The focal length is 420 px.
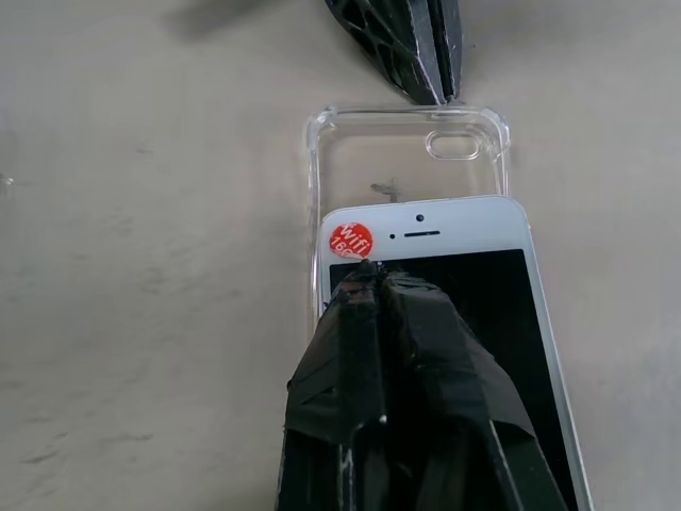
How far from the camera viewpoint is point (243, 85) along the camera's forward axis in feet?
0.39

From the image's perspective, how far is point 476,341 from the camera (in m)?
0.07

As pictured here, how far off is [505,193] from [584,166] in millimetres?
24

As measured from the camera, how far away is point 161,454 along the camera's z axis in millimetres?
98

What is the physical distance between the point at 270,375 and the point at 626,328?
9.2 centimetres

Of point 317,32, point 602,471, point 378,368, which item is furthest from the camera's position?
point 317,32

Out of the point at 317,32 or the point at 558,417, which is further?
the point at 317,32

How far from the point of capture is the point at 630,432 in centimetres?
10.0

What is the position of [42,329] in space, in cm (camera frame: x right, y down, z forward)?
(-7.4, 1.9, 10.4)

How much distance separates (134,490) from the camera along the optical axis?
0.316 feet

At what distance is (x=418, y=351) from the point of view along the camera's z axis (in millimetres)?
61

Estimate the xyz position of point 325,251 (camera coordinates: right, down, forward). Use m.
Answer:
(-0.003, -0.001, 0.105)

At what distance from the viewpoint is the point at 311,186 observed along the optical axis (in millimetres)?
114

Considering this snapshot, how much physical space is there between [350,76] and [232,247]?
0.06 meters

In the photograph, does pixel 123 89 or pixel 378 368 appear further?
pixel 123 89

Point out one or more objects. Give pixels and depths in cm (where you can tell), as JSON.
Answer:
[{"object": "clear plastic phone case", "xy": [404, 149]}, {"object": "white smartphone", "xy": [447, 228], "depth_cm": 10.8}]

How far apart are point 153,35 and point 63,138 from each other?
40mm

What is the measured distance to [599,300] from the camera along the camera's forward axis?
109mm
